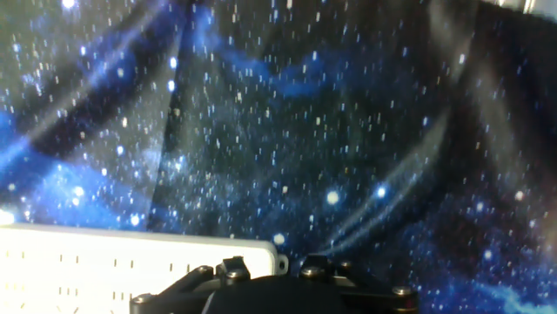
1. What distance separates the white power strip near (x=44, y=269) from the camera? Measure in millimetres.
292 millimetres
